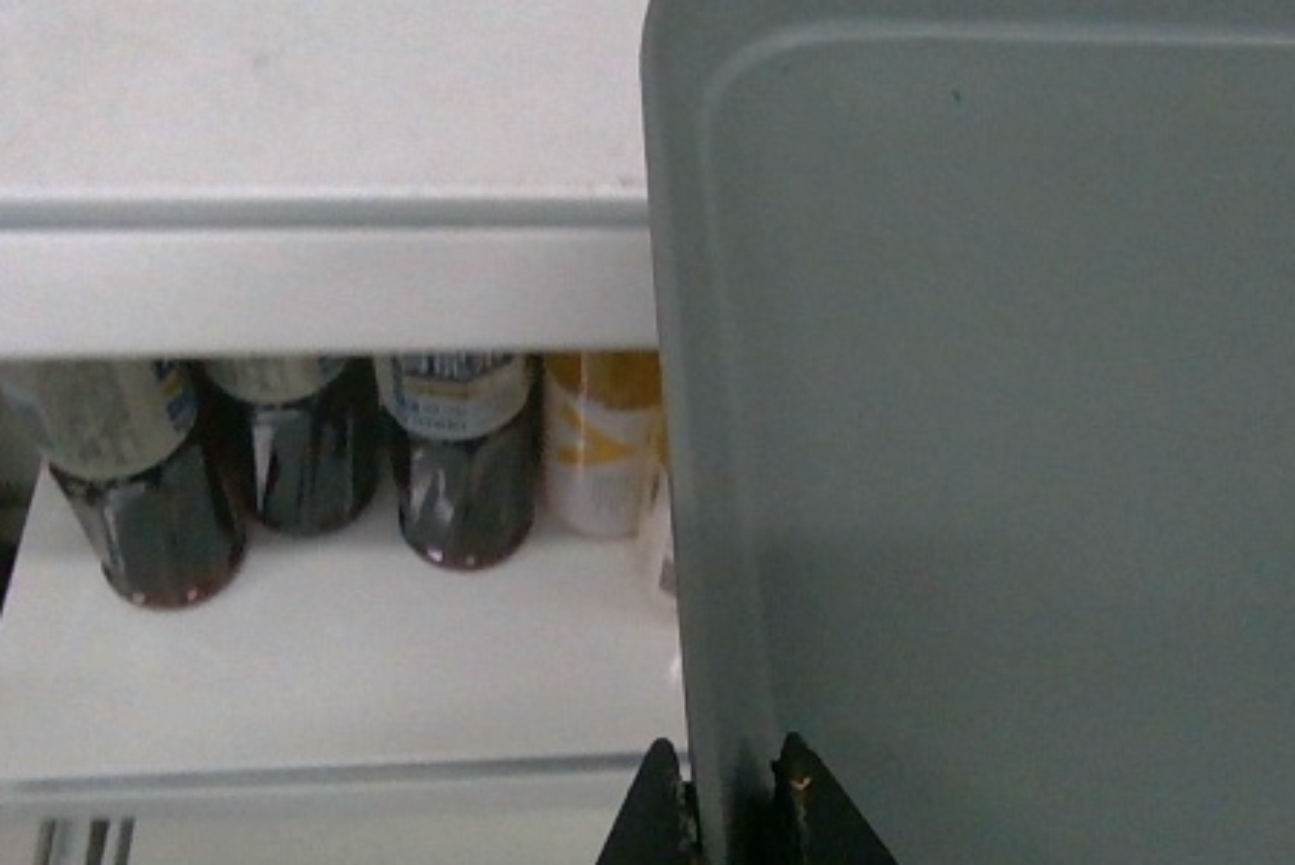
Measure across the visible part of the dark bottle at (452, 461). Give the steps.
Real size ≈ 6.0 cm
Edges: (394, 461), (536, 461)
Size in pixels = 536 - 394 = 142 px
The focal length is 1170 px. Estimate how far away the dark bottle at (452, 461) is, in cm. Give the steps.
Distance from the camera = focal length * real size / size in pixels = 1170 * 6.0 / 142 = 49.4 cm
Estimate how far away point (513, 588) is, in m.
0.538
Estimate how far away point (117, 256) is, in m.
0.236
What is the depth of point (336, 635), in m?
0.520
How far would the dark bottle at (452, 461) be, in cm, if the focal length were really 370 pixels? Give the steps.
Distance from the camera = focal length * real size / size in pixels = 370 * 6.0 / 142 = 15.6 cm
